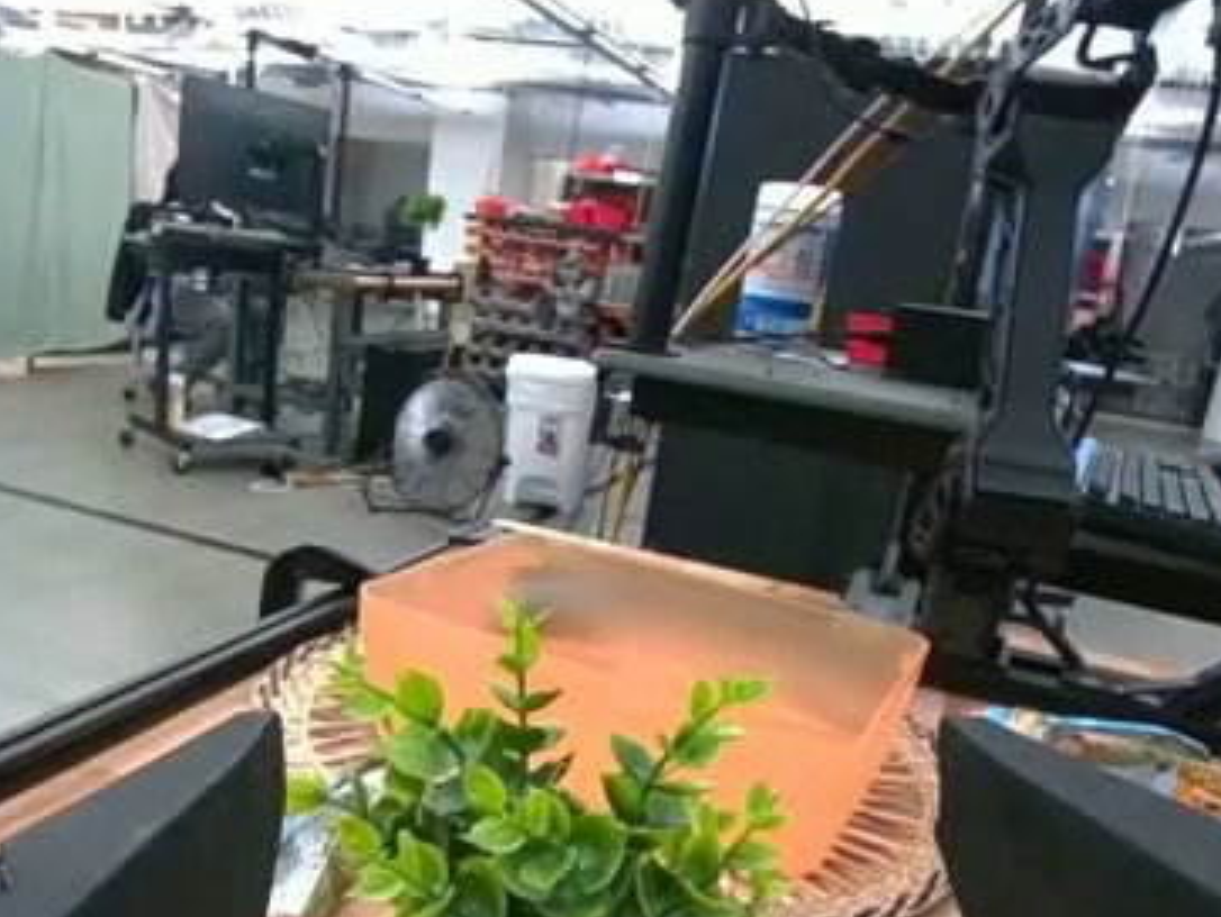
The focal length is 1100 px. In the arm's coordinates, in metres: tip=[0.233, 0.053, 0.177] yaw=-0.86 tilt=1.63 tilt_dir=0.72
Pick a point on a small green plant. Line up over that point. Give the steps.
Small green plant: at (554, 881)
Where the gripper would land: below the image
Gap right in the image ≈ 0.006 m
Gap up in the image ≈ 0.090 m
Image right, in the arm's axes = (cos(yaw), sin(yaw)) = (cos(-0.86), sin(-0.86)) = (0.652, -0.758)
Image up, in the arm's axes = (-sin(yaw), cos(yaw)) = (0.758, 0.652)
Move = gap right × image right + gap up × image up = 0.006 × (0.652, -0.758) + 0.090 × (0.758, 0.652) = (0.072, 0.054) m
Goal = tip + move = (0.233, 0.053) + (0.072, 0.054) = (0.305, 0.107) m
Distance to move = √(0.072² + 0.054²) = 0.090 m
Already lined up (within 0.02 m)? 0.090 ≥ 0.02, so no
